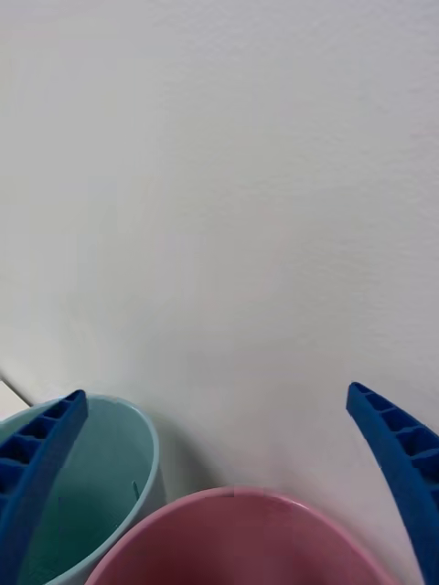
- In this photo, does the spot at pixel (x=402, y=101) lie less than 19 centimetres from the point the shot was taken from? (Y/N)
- Y
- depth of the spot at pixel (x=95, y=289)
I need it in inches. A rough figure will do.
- Its depth is about 13 inches.
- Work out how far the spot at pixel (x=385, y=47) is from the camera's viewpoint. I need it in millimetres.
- Maybe 123 millimetres.
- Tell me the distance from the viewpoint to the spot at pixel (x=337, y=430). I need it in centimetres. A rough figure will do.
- Roughly 20 centimetres from the viewpoint.
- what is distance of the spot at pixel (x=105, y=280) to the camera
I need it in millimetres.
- 303 millimetres, roughly.
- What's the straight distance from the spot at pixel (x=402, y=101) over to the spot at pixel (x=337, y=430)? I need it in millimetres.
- It comes to 162 millimetres.
